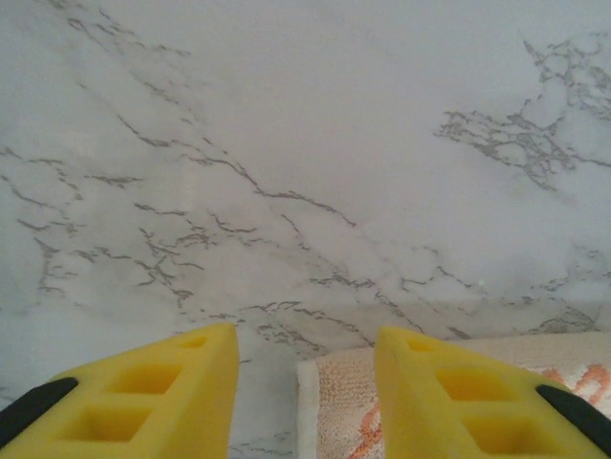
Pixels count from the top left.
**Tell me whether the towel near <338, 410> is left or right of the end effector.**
Right for the towel near <338, 410>.

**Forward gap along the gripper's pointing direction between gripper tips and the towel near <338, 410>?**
Approx. 0.8 centimeters.

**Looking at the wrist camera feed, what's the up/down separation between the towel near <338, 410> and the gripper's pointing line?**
Estimate: 3.9 centimeters down.

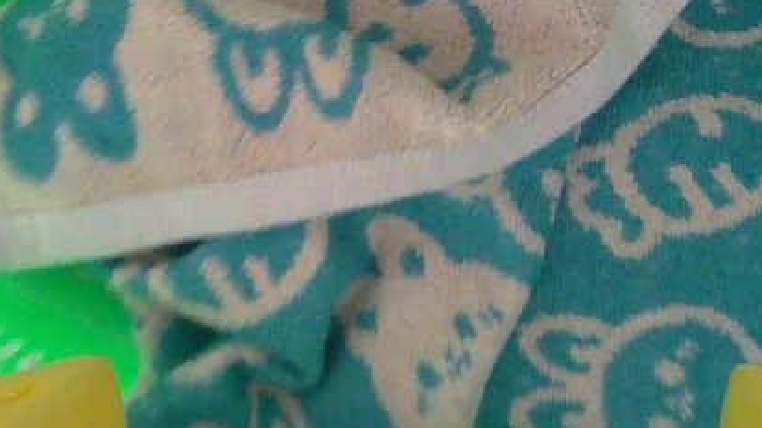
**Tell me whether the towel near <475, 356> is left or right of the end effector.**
Right for the towel near <475, 356>.

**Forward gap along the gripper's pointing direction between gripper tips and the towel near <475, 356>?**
Approx. 7.0 centimeters.

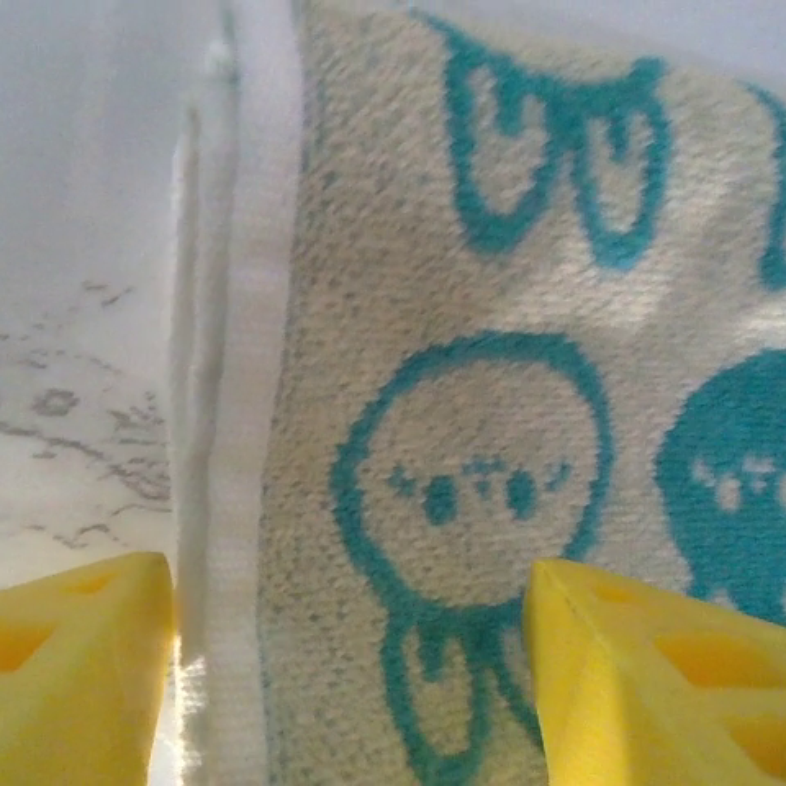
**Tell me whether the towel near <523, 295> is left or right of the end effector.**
Right for the towel near <523, 295>.

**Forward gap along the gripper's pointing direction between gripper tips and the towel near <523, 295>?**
Approx. 3.5 centimeters.

